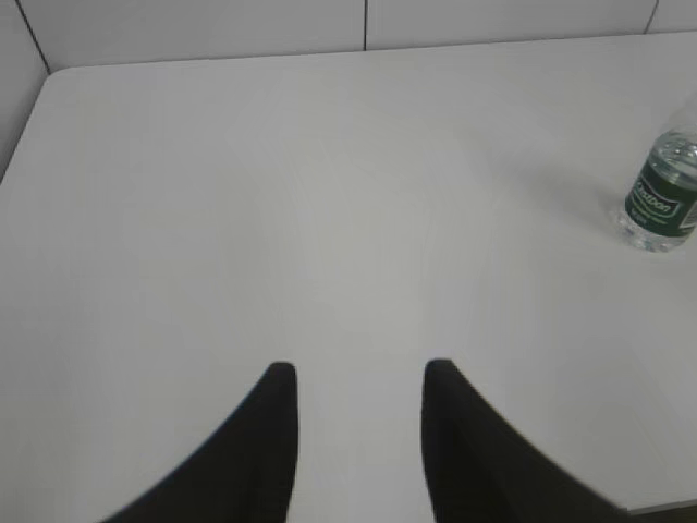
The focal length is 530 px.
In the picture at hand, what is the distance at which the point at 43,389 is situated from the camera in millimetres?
375

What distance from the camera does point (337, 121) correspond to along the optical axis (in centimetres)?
59.8

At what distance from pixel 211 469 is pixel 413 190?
1.509 feet

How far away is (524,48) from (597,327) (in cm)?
43.8

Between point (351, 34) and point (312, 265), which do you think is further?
point (351, 34)

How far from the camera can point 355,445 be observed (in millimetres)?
351

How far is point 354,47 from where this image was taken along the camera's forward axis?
69.7 centimetres

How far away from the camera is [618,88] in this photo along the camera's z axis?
0.65m

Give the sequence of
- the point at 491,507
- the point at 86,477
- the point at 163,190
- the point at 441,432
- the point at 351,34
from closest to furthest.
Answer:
the point at 491,507, the point at 441,432, the point at 86,477, the point at 163,190, the point at 351,34

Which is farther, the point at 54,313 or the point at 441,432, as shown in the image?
the point at 54,313

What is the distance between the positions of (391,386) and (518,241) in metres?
0.19

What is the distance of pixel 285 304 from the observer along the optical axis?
42.7 cm

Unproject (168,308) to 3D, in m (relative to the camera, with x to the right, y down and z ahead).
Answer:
(-0.142, 0.051, 0.423)

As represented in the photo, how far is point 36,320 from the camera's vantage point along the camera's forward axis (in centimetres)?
41.4

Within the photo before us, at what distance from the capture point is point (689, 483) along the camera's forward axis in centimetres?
33.8

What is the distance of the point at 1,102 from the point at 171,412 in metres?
0.40

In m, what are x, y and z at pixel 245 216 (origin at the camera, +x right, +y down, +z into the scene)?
(-0.095, -0.025, 0.494)

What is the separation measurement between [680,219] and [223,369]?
1.241 ft

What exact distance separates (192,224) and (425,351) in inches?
9.35

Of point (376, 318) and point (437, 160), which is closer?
point (376, 318)

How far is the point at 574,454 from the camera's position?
13.77 inches

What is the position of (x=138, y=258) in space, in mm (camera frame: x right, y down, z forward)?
(-178, 13, 457)

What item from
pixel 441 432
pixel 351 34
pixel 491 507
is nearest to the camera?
pixel 491 507
